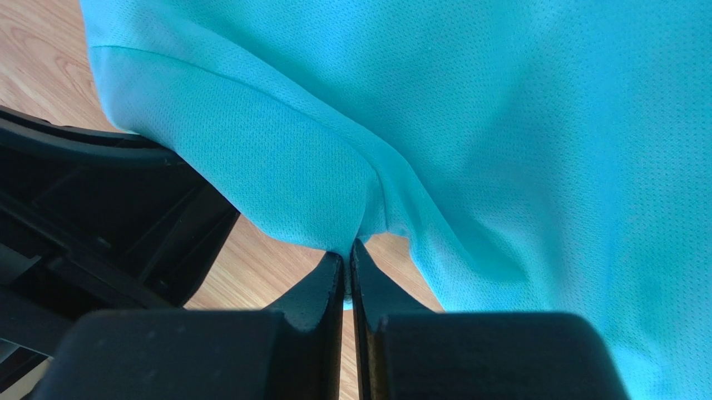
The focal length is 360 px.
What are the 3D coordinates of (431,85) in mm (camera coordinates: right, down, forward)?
(28, -40, 127)

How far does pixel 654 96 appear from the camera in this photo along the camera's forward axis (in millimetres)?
100

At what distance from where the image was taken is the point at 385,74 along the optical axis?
0.132 meters

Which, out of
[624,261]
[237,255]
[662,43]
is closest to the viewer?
[662,43]

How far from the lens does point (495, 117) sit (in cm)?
12.2

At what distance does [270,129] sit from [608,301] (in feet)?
0.459

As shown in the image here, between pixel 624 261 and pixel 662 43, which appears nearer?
pixel 662 43

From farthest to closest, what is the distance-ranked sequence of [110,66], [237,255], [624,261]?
[237,255] → [110,66] → [624,261]

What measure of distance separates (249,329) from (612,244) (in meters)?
0.133

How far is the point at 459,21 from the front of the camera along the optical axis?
115mm

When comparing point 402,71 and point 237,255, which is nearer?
point 402,71

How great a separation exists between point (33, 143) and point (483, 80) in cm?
13.5

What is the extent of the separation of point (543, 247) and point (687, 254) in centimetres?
4.1

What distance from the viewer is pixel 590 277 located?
128 millimetres

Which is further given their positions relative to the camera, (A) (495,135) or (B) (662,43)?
(A) (495,135)

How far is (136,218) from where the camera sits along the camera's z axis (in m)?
0.129

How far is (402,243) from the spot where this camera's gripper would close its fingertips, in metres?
0.033

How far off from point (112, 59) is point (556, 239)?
19.5 centimetres

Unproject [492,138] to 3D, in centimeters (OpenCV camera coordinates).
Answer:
(5.0, -2.1, 12.6)

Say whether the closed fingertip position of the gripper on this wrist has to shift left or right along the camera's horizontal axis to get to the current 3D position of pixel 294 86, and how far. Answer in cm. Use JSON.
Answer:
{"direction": "left", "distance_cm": 2.2}

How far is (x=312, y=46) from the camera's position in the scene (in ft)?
0.460

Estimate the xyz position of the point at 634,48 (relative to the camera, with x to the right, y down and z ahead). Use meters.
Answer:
(0.078, -0.042, 0.098)

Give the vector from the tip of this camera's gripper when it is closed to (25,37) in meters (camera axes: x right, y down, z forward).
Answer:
(-0.215, -0.124, 0.087)

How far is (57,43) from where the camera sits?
0.224 meters

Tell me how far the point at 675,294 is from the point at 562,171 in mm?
57

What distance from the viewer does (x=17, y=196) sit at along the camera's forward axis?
0.099 meters

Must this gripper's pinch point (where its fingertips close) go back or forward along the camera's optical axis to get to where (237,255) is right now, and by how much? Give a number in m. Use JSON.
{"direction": "forward", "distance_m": 0.092}
